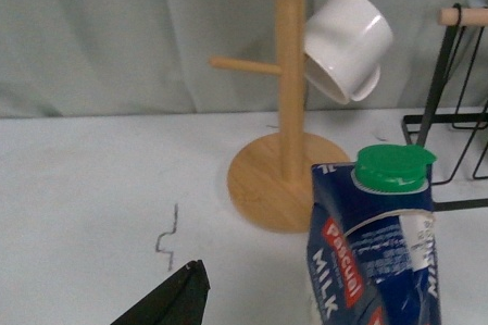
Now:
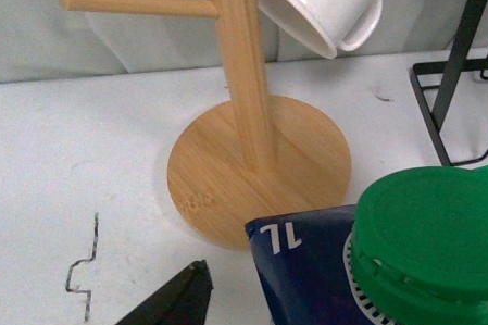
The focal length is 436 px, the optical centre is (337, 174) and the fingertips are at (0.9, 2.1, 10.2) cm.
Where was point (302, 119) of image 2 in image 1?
[322, 149]
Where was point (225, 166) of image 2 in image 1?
[267, 177]
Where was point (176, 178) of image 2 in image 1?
[233, 183]
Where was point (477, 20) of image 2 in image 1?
[441, 88]
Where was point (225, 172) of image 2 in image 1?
[267, 180]
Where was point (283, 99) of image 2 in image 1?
[310, 135]
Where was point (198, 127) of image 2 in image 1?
[248, 150]
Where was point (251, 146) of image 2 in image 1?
[289, 163]
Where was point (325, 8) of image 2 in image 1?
[343, 72]
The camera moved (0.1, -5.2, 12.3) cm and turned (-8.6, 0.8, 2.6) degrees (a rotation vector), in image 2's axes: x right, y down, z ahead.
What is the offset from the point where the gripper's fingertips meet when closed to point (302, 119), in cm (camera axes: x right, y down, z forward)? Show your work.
Match in image 1: (322, 149)
Lens distortion: small
Corrected for the turn = (322, 149) rotated by (8.6, -0.8, -2.6) degrees = (313, 83)
Parallax in y = 83 - 119 = -36 px
Pixels from centre = 83 - 174 = -91 px
Depth = (focal length * move down - pixels from centre * move ahead) / parallax = (436 * (-5.2) - (-91) * 12.3) / (-36) = (-2267.2 - (-1119.3)) / (-36) = -1147.9 / (-36) = 31.9 cm
Right of the camera = (x - centre x) * depth / focal length = (302 - 337) * 31.9 / 436 = -2.6 cm
Down from the camera = (y - centre y) * depth / focal length = (119 - 174) * 31.9 / 436 = -4.0 cm
From the fingertips = (right, down, depth) - fingertips = (-2.6, -4.0, 31.9) - (0.9, 2.1, 10.2) = (-3.5, -6.1, 21.7) cm
Would the fingertips close on that exact spot? no
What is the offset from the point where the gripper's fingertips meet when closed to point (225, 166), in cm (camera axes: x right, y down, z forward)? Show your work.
Match in image 1: (267, 177)
Lens distortion: small
Corrected for the turn = (267, 177) rotated by (8.6, -0.8, -2.6) degrees = (259, 114)
Parallax in y = 114 - 166 = -52 px
Pixels from centre = 114 - 174 = -60 px
Depth = (focal length * move down - pixels from centre * move ahead) / parallax = (436 * (-5.2) - (-60) * 12.3) / (-52) = (-2267.2 - (-738)) / (-52) = -1529.2 / (-52) = 29.4 cm
Right of the camera = (x - centre x) * depth / focal length = (225 - 337) * 29.4 / 436 = -7.6 cm
Down from the camera = (y - centre y) * depth / focal length = (166 - 174) * 29.4 / 436 = -0.5 cm
From the fingertips = (right, down, depth) - fingertips = (-7.6, -0.5, 29.4) - (0.9, 2.1, 10.2) = (-8.5, -2.6, 19.2) cm
Would the fingertips close on that exact spot? no
